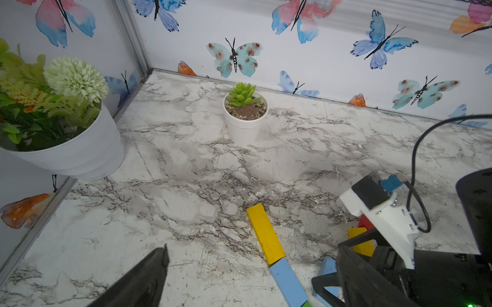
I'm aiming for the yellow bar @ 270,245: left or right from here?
right
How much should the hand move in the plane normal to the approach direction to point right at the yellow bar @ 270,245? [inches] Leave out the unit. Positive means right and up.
[1.5, -6.5]
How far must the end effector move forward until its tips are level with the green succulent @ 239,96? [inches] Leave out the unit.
10.6
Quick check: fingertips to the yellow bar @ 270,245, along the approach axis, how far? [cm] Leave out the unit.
13.0
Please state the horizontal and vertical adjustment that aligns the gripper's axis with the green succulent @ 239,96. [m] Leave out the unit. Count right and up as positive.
[-0.015, 0.037]
